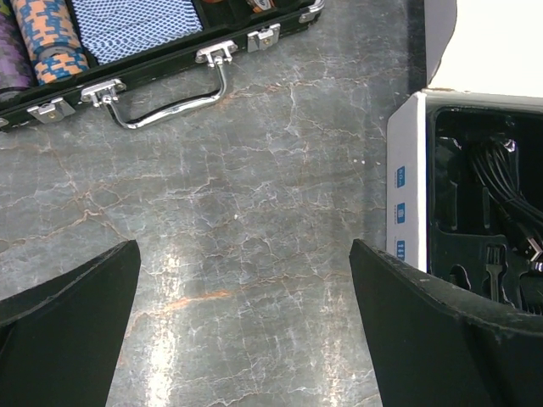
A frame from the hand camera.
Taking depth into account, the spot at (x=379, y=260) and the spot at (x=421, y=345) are 3cm apart.
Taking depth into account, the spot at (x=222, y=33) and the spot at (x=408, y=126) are 16cm apart.
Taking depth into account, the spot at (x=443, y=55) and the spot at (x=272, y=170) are 15cm apart.
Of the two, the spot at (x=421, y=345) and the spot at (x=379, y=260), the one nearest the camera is the spot at (x=421, y=345).
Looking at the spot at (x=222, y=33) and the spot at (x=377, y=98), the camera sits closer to the spot at (x=222, y=33).
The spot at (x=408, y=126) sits 28cm from the camera.
